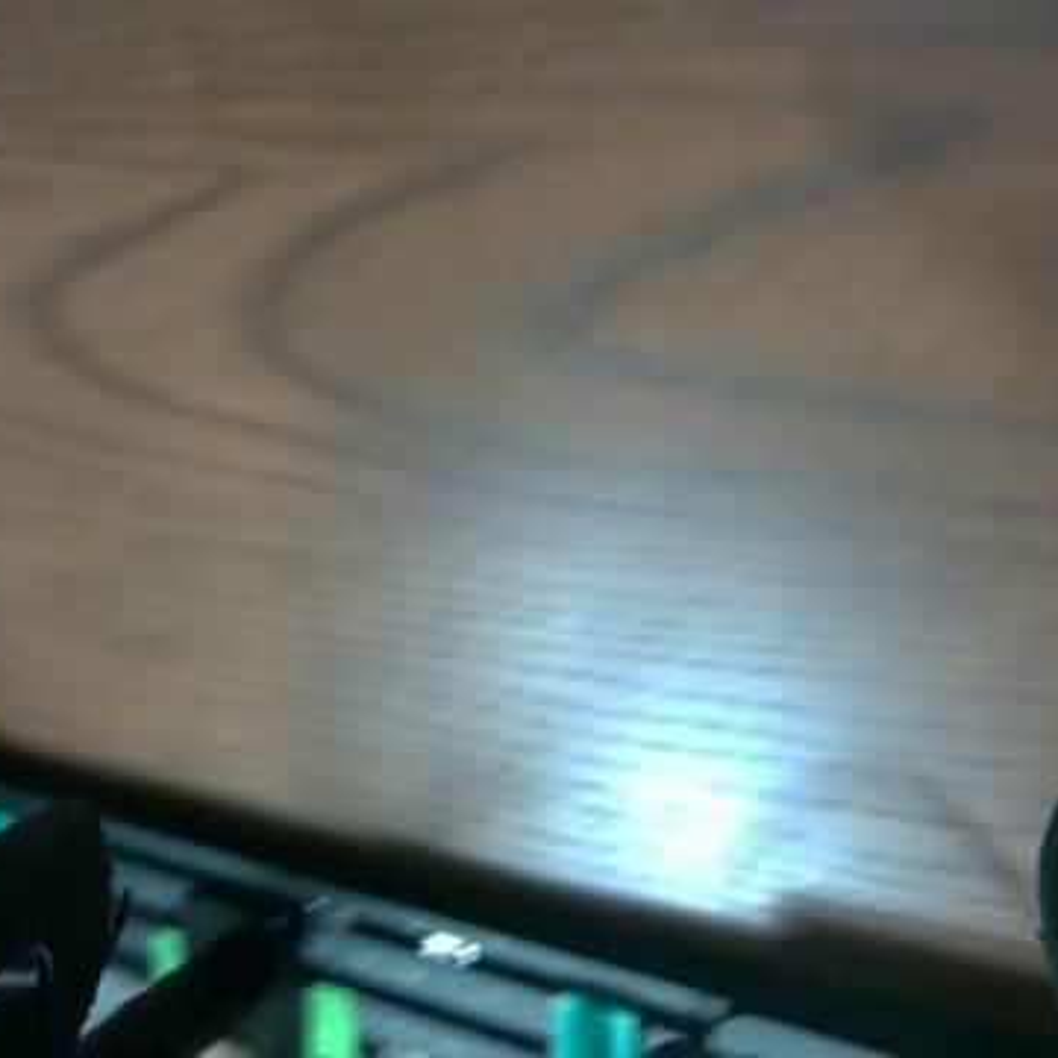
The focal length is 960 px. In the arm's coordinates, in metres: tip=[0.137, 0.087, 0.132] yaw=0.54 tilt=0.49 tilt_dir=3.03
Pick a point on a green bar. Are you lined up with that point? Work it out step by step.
Green bar: at (330, 1009)
Spot straight below the gripper: (806, 593)
Error right in the picture ≈ -0.136 m
Error up in the picture ≈ -0.140 m
Picture right, in the arm's axes = (cos(yaw), sin(yaw)) = (cos(0.54), sin(0.54)) = (0.858, 0.514)
Picture up, in the arm's axes = (-sin(yaw), cos(yaw)) = (-0.514, 0.858)
Move = error right × picture right + error up × picture up = -0.136 × (0.858, 0.514) + (-0.140) × (-0.514, 0.858) = (-0.045, -0.190) m
Target = tip + move = (0.137, 0.087) + (-0.045, -0.190) = (0.092, -0.103) m
Length of the move = √((-0.045)² + (-0.190)²) = 0.195 m
Lined up (within 0.02 m)? 0.195 ≥ 0.02, so no
